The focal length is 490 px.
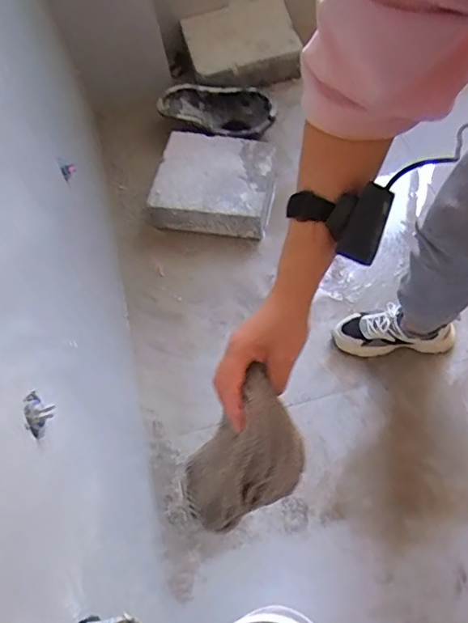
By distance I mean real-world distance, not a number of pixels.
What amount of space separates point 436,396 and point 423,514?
0.815 ft

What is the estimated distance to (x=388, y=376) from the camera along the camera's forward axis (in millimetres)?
1101

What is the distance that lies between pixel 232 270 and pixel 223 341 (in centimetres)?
19.2

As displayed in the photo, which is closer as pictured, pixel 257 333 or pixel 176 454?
pixel 257 333

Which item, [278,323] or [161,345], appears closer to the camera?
[278,323]

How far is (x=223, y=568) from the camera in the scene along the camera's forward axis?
3.084 feet

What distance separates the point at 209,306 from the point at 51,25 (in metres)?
0.70

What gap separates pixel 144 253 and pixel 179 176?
0.22 meters

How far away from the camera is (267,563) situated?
3.079 ft

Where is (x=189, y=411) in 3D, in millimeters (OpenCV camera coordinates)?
(-100, 227, 1120)

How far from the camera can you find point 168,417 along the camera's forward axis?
3.637 ft

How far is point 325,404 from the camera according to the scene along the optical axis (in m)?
1.08

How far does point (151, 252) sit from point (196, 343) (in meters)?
0.31

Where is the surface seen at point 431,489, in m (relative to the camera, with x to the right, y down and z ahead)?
(0.399, 0.358, 0.994)

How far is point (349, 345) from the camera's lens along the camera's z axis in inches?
43.34

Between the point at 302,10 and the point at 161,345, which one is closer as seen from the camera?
the point at 161,345

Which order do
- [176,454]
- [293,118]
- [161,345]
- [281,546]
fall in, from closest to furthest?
1. [281,546]
2. [176,454]
3. [161,345]
4. [293,118]

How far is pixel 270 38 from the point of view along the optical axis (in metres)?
1.53

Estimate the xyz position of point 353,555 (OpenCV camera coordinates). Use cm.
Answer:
(22.7, 46.4, 93.7)

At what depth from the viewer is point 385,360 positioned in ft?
3.67

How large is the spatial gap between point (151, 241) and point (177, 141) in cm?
28.8

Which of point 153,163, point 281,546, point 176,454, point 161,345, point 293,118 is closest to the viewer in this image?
point 281,546

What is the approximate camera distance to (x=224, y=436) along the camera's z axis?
1.578 feet
